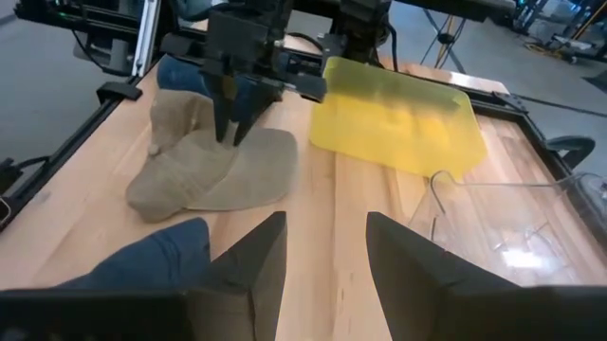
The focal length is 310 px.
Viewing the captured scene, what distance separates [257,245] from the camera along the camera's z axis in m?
0.08

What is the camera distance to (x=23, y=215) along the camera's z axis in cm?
31.4

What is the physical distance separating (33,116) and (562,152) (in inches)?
79.19

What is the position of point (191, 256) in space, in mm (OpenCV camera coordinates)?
(-100, 75, 275)

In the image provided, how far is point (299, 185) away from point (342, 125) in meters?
0.10

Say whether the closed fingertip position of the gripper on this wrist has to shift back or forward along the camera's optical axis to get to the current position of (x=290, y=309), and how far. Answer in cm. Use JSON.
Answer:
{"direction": "forward", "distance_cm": 18.7}

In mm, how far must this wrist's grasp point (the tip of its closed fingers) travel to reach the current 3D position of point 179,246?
202

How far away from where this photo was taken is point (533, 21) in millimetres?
4061

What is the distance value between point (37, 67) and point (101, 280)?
84.18 inches

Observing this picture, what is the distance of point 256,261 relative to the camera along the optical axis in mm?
68

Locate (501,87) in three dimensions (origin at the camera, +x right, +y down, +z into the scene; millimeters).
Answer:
(486, -207, 750)

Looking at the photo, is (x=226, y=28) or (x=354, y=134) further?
(x=354, y=134)

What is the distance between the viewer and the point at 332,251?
1.144 ft

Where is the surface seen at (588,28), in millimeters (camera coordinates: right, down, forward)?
(3430, -1720, 3683)

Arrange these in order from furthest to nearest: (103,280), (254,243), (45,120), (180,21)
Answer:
(45,120) → (180,21) → (103,280) → (254,243)

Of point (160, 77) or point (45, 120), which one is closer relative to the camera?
point (160, 77)

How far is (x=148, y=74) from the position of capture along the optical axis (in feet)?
1.73

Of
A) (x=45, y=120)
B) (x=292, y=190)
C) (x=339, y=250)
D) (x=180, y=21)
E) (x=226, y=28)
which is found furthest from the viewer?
(x=45, y=120)

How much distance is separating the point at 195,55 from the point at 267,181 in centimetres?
17.1

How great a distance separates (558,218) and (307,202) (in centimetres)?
38.4

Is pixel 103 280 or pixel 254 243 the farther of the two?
pixel 103 280

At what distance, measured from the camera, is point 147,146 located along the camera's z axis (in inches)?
16.19

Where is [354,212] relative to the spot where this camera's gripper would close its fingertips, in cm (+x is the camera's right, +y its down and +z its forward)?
(5.5, 3.3, 28.4)

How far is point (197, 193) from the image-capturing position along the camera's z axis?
0.35 metres

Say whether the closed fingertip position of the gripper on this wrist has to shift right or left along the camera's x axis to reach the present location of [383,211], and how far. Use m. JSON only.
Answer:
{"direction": "right", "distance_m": 0.095}

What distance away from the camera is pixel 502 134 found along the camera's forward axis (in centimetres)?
59.7

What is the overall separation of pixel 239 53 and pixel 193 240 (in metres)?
0.18
